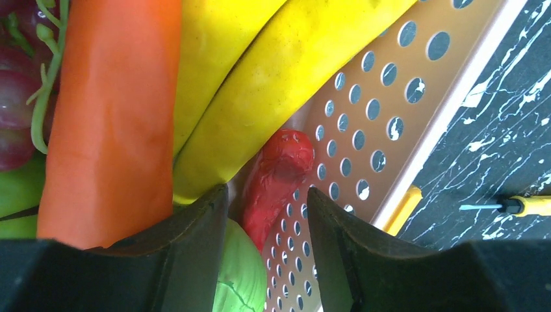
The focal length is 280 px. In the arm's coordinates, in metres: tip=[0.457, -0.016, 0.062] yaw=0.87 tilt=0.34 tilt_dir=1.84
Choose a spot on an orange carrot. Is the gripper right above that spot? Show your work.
Orange carrot: at (108, 188)
Going straight down, the gripper lands at: (263, 181)
Offset right in the image ≈ -0.057 m
Offset up in the image ≈ 0.042 m (as if seen from straight overhead; perspective puts the point's pixel below the landing spot)
Image right, in the arm's axes = (cos(yaw), sin(yaw)) = (cos(0.87), sin(0.87)) = (0.645, 0.764)
Image up, in the arm's axes = (-sin(yaw), cos(yaw)) = (-0.764, 0.645)
Move = offset right · image right + offset up · image up = -0.057 · (0.645, 0.764) + 0.042 · (-0.764, 0.645) = (-0.069, -0.016) m
Goal = tip + move = (0.457, -0.016) + (-0.069, -0.016) = (0.388, -0.032) m
Length of the move = √((-0.069)² + (-0.016)²) = 0.071 m
Lined up (within 0.02 m)? 0.071 ≥ 0.02, so no
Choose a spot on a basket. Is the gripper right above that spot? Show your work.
Basket: at (373, 119)
Going straight down, the gripper lands at: (263, 181)
Offset right in the image ≈ 0.040 m
Offset up in the image ≈ 0.049 m
Image right, in the arm's axes = (cos(yaw), sin(yaw)) = (cos(0.87), sin(0.87)) = (0.645, 0.764)
Image up, in the arm's axes = (-sin(yaw), cos(yaw)) = (-0.764, 0.645)
Move = offset right · image right + offset up · image up = 0.040 · (0.645, 0.764) + 0.049 · (-0.764, 0.645) = (-0.012, 0.062) m
Goal = tip + move = (0.457, -0.016) + (-0.012, 0.062) = (0.445, 0.046) m
Length of the move = √((-0.012)² + 0.062²) = 0.063 m
Lined up (within 0.02 m)? 0.063 ≥ 0.02, so no
